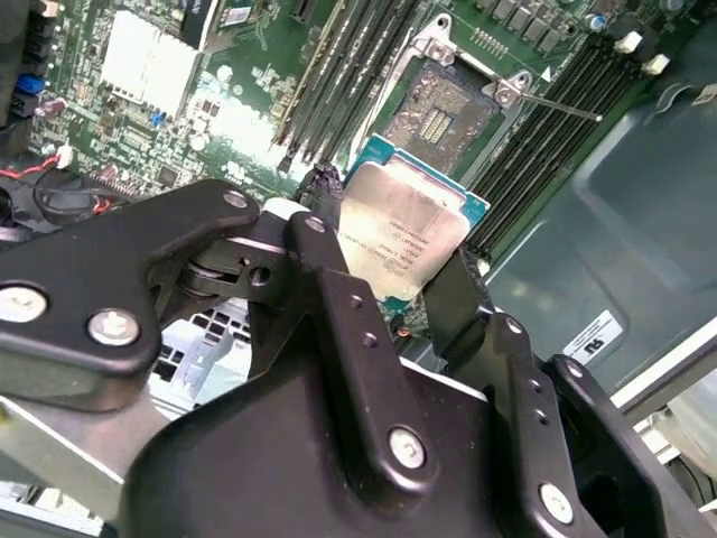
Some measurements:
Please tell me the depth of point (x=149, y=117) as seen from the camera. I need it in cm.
From the lens, point (x=149, y=117) is about 26.9cm away.
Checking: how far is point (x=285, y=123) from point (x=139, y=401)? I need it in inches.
Going straight from point (x=285, y=123) to point (x=139, y=401) covers 8.8in.
